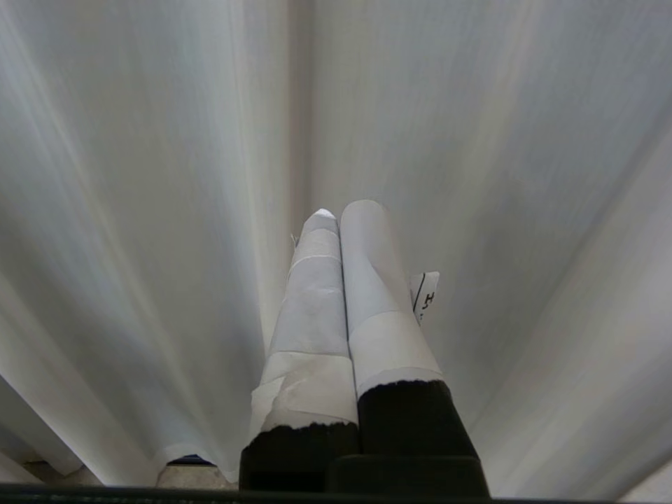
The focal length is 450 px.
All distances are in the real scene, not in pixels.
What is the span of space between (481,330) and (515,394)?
12.5 centimetres

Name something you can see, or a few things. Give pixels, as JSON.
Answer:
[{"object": "hanging fabric", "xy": [62, 211]}]

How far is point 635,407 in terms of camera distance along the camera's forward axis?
0.483m

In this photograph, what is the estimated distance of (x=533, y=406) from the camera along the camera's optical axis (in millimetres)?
555

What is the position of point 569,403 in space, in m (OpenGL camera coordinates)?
(0.264, -0.172, -0.528)

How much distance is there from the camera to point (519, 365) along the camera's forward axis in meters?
0.526

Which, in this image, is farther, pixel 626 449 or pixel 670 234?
pixel 626 449

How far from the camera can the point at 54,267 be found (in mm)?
423

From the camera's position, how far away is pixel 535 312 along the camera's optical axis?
0.469 meters

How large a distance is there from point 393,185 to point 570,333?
25.1 centimetres

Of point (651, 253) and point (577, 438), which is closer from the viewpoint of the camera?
point (651, 253)

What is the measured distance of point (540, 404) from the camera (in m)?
0.549

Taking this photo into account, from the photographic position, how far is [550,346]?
1.604 feet

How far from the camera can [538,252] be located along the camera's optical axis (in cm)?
41.7

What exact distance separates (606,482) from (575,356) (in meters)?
0.186

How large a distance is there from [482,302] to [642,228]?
148 mm

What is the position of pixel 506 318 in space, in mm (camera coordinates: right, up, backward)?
(174, -68, -475)
